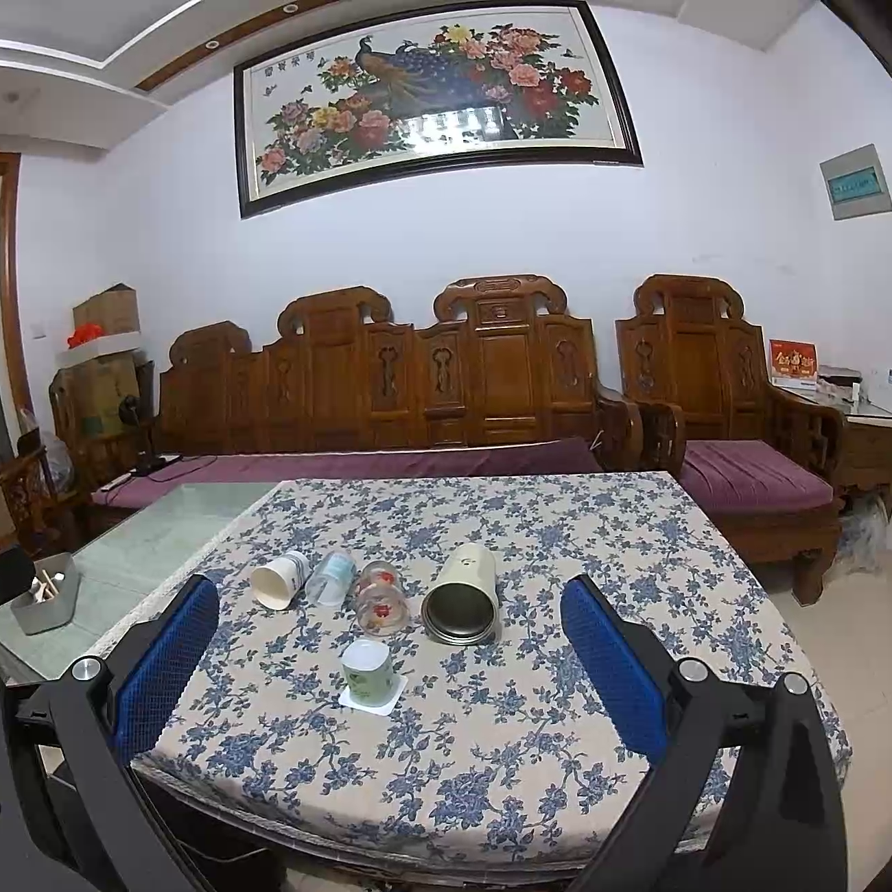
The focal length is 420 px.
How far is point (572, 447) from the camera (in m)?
1.402
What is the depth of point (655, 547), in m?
0.589
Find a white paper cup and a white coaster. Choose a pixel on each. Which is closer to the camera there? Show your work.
White paper cup: at (275, 583), depth ~ 57.9 cm
White coaster: at (344, 698), depth ~ 41.5 cm
Comparison: 41.5 < 57.9
Closer: white coaster
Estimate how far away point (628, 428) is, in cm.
94.8
